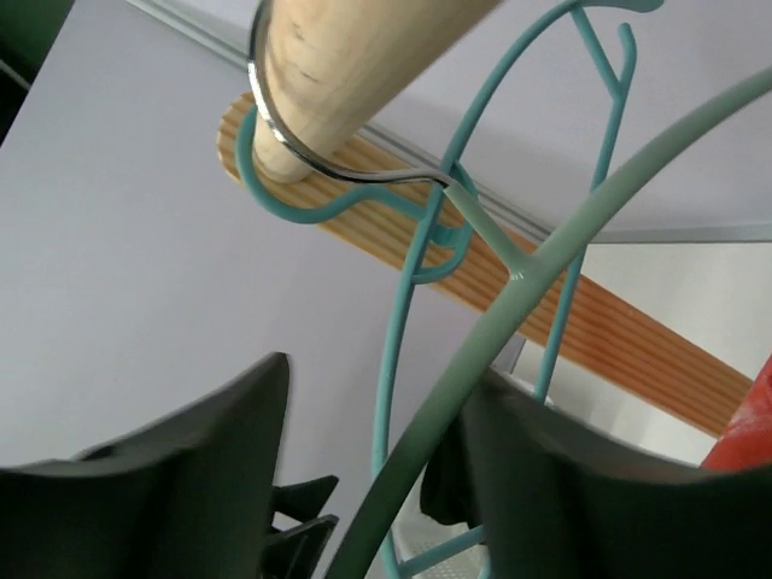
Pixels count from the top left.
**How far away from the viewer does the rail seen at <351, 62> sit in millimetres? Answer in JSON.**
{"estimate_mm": 70}

